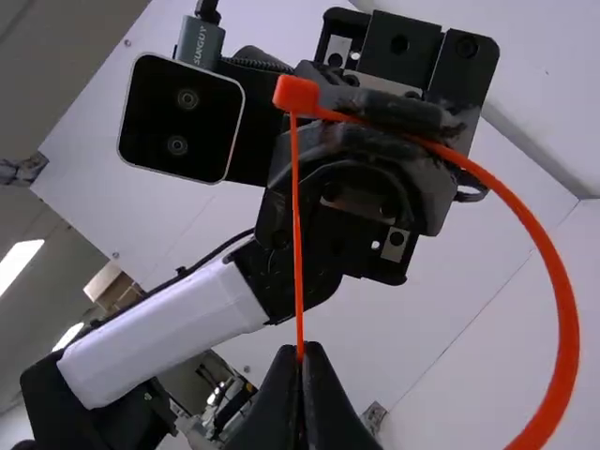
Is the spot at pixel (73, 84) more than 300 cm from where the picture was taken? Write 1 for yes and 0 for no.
0
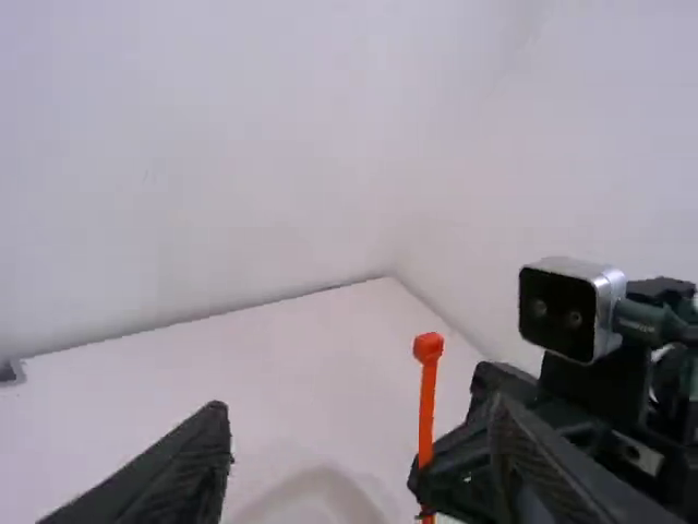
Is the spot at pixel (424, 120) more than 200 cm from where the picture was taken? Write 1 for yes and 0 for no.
0
